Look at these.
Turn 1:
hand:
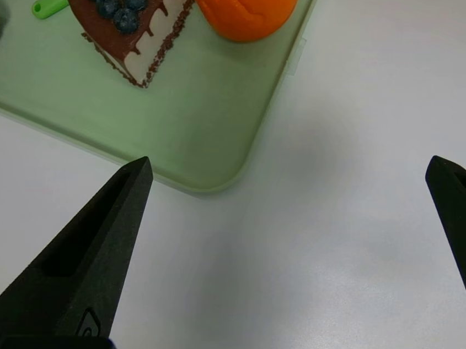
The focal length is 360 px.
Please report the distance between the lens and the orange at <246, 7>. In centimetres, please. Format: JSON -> {"estimate_cm": 22.1}
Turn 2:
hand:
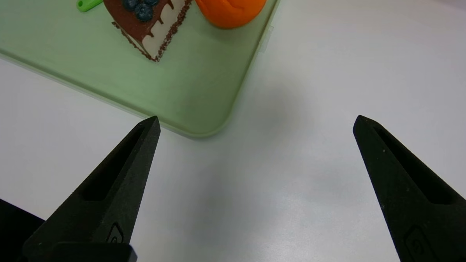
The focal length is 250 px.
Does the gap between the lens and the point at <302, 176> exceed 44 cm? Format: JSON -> {"estimate": false}
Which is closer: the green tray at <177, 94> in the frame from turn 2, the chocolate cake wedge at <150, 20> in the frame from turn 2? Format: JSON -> {"estimate": "chocolate cake wedge"}
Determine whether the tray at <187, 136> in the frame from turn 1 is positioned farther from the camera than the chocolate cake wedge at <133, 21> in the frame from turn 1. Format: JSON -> {"estimate": true}
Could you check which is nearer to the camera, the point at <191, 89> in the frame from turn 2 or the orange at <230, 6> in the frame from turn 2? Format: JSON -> {"estimate": "orange at <230, 6> in the frame from turn 2"}
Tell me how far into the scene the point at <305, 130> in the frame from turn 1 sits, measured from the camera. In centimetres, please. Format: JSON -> {"estimate_cm": 26.5}
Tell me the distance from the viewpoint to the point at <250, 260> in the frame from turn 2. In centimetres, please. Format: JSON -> {"estimate_cm": 24.5}
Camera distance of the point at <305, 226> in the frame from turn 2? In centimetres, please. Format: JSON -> {"estimate_cm": 24.5}
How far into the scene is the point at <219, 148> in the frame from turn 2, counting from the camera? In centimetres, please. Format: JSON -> {"estimate_cm": 25.9}
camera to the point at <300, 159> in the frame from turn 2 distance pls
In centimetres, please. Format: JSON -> {"estimate_cm": 25.3}
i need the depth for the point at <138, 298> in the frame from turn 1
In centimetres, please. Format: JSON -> {"estimate_cm": 26.4}
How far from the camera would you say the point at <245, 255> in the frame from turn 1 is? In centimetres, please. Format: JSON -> {"estimate_cm": 25.8}
